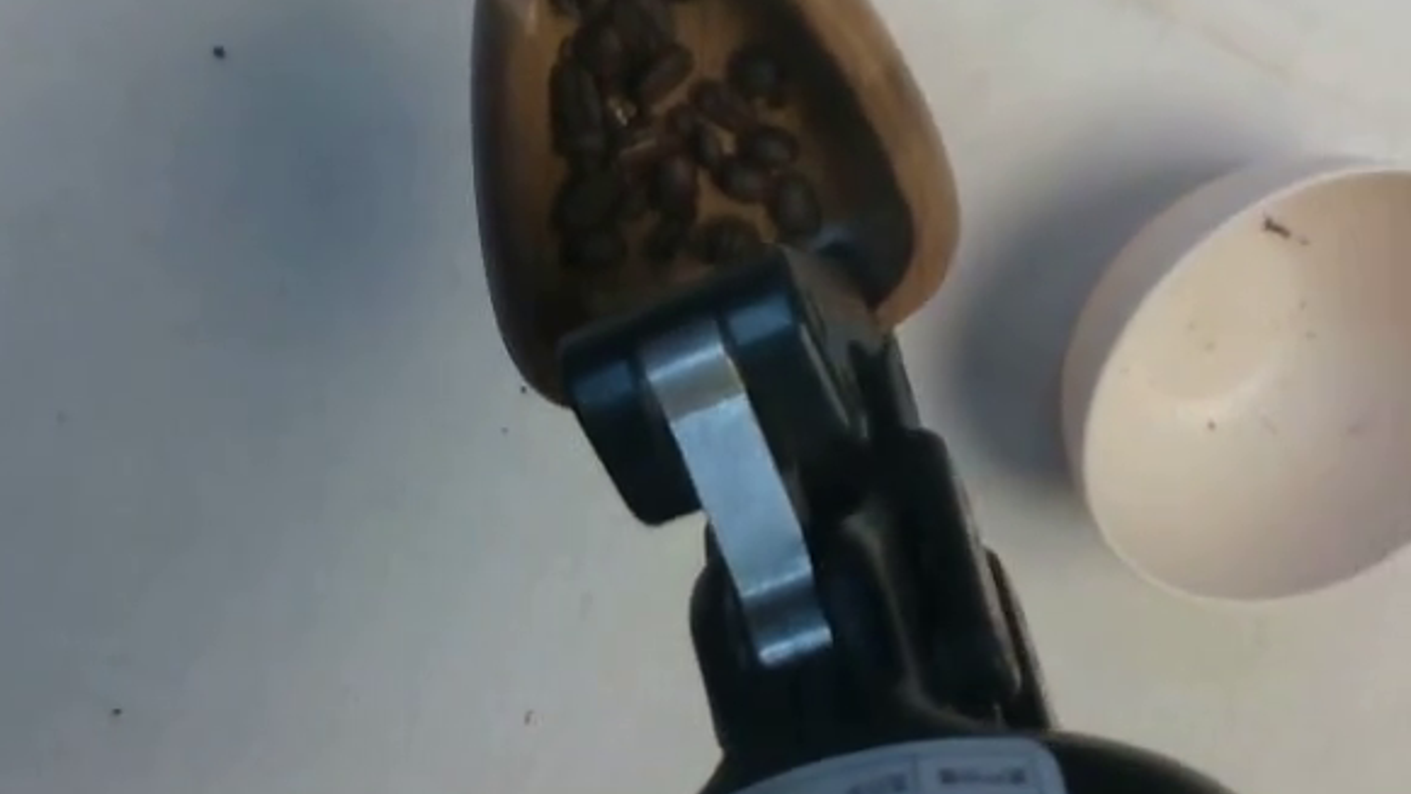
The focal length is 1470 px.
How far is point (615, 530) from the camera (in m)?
0.415
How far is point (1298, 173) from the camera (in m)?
0.339
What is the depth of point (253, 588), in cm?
40.6
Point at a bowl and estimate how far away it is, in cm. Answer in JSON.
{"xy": [1237, 375], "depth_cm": 41.6}
